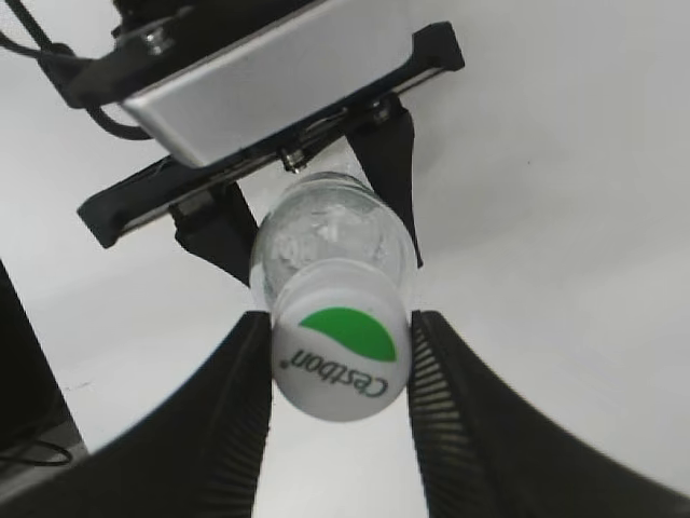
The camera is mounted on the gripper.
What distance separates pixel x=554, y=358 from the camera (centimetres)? About 31.7 centimeters
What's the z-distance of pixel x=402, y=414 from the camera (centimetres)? About 32.2 centimeters
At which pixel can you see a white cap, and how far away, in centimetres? x=339, y=362, 11.7 centimeters
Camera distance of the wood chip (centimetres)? Not visible
